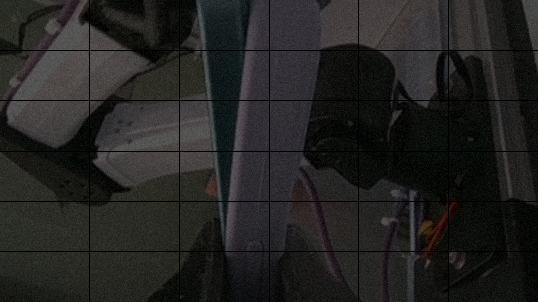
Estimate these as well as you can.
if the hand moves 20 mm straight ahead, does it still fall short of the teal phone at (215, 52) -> no
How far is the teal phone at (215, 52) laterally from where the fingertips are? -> left by 8 mm
